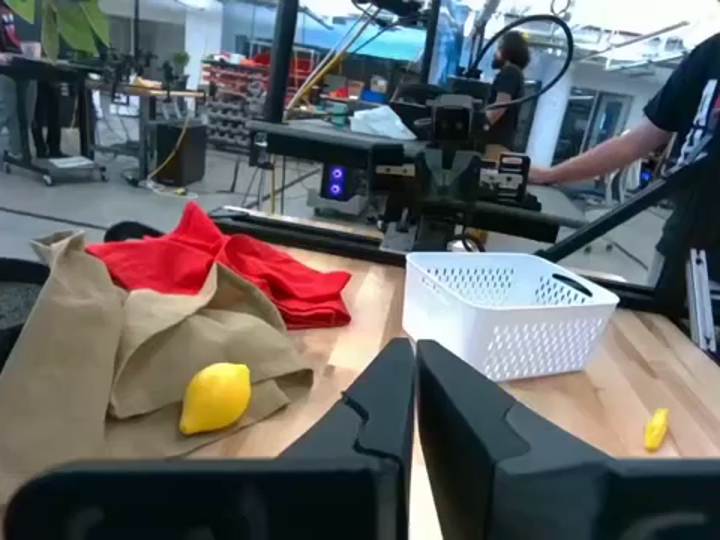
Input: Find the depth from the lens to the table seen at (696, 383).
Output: 497 mm
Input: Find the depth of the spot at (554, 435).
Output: 63 mm
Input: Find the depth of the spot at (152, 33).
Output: 3809 mm
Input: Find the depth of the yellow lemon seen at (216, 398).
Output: 326 mm
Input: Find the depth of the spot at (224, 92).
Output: 3898 mm
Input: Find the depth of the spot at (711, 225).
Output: 674 mm
